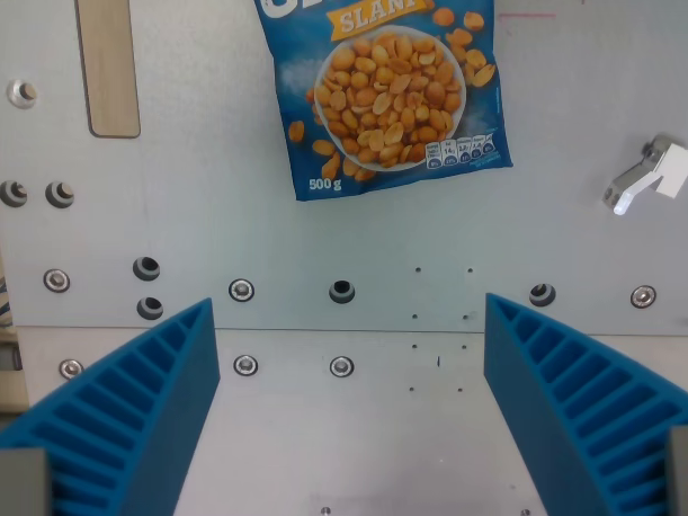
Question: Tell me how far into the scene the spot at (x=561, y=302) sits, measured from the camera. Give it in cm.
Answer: Estimated at 41.4 cm.

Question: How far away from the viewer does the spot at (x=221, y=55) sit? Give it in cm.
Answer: Roughly 35.2 cm from the viewpoint.

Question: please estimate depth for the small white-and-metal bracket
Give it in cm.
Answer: I'd estimate 36.6 cm.

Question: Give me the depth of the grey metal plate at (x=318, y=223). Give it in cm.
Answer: Close to 39.1 cm.

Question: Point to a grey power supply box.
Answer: I don't see any grey power supply box in this image.

